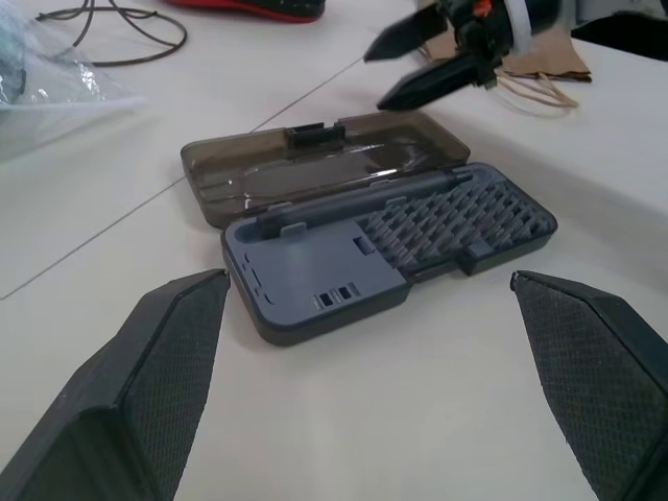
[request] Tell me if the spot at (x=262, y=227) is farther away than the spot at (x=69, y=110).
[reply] No.
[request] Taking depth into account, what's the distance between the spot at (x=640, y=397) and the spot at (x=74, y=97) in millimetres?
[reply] Around 362 mm.
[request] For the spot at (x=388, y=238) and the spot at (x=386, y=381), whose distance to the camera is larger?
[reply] The spot at (x=388, y=238).
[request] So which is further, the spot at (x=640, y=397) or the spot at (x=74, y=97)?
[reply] The spot at (x=74, y=97).
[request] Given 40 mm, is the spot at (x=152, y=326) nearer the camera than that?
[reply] No.
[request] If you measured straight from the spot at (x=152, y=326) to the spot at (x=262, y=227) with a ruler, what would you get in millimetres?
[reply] Around 158 mm.
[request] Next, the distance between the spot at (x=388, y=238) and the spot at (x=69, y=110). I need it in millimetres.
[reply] Around 247 mm.
